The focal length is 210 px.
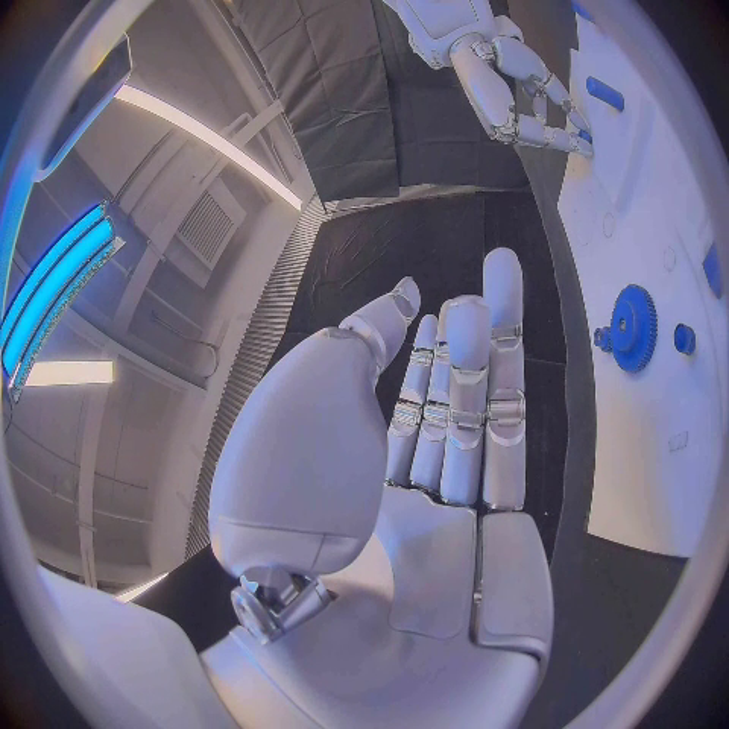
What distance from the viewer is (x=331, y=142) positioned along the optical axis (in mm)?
941

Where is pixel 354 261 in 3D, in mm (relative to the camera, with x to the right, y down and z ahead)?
(-74, -444, 1044)

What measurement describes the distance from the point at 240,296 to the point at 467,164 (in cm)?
171.7

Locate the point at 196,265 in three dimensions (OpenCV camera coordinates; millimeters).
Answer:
(-1367, -641, 1223)

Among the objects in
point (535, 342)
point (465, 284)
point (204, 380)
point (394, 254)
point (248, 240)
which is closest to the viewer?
point (535, 342)

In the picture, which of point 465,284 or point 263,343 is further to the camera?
point 263,343

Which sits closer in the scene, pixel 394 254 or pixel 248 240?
pixel 394 254

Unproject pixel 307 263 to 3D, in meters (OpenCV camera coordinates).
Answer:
(-0.386, -0.519, 1.209)

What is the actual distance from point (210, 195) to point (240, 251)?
19.12 inches

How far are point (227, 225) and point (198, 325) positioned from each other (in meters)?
0.726

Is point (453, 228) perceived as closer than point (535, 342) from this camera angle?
No

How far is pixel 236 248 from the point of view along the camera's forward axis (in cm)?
148.6

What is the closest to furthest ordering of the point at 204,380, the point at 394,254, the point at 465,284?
the point at 465,284 < the point at 394,254 < the point at 204,380

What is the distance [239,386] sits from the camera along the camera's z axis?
109.1 cm

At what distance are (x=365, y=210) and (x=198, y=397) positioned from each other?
1585 mm

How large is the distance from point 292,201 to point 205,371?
132.0cm

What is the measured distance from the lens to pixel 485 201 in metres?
0.905

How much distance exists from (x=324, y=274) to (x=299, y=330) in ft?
0.986

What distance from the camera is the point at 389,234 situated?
102.8 cm

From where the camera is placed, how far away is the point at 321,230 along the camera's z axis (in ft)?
4.249

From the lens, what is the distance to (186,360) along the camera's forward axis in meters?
1.224

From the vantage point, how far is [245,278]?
1438 mm

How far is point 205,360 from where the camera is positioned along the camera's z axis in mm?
1269
